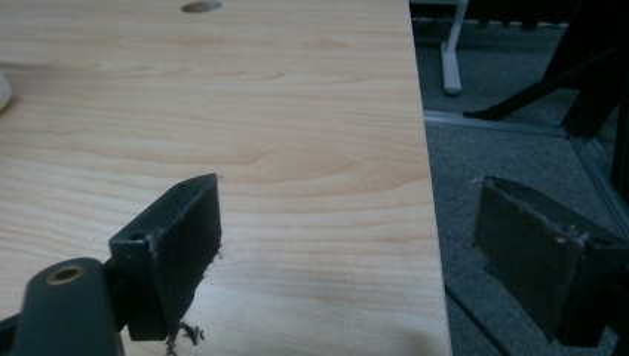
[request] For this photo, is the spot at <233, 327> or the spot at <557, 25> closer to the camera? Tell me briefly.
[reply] The spot at <233, 327> sits closer.
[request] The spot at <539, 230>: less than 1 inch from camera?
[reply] no
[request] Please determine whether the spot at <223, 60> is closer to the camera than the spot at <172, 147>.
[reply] no
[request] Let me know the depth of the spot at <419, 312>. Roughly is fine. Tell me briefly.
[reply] I'd estimate 5 inches.
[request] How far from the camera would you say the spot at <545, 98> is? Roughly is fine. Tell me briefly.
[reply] Around 50 inches.
